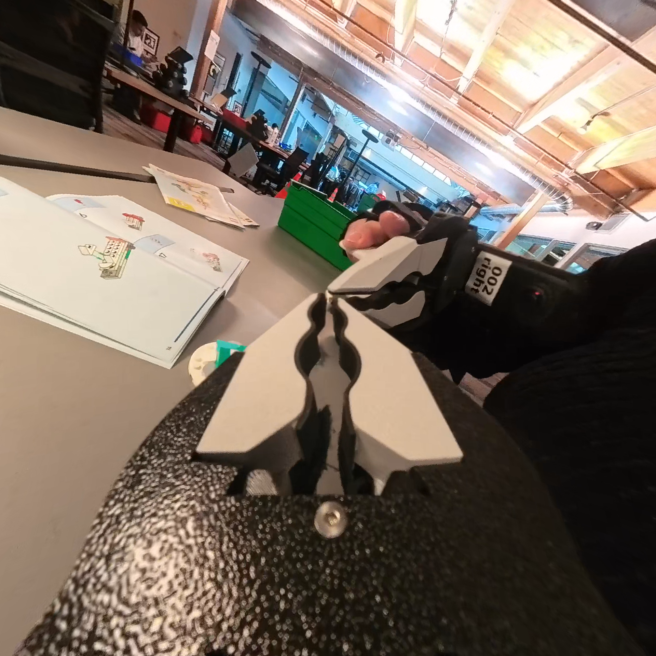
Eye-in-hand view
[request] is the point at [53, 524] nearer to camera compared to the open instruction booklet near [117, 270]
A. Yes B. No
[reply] A
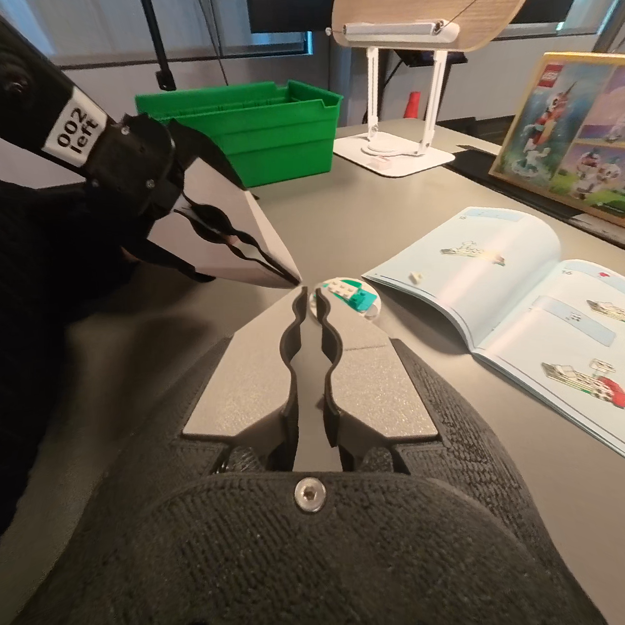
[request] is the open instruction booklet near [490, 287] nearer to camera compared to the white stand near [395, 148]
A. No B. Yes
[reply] B
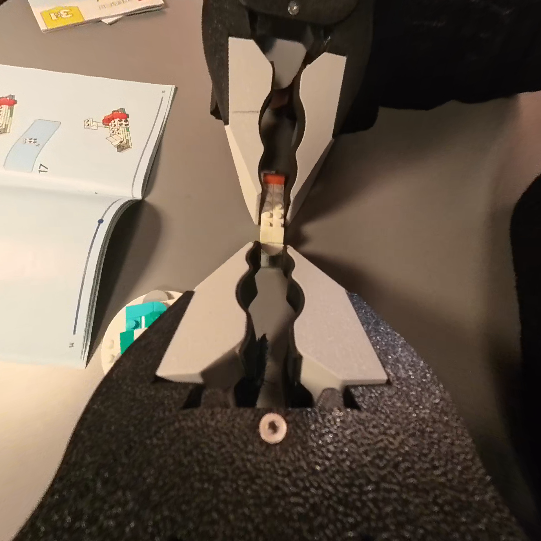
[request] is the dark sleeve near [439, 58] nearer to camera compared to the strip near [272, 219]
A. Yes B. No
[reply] B
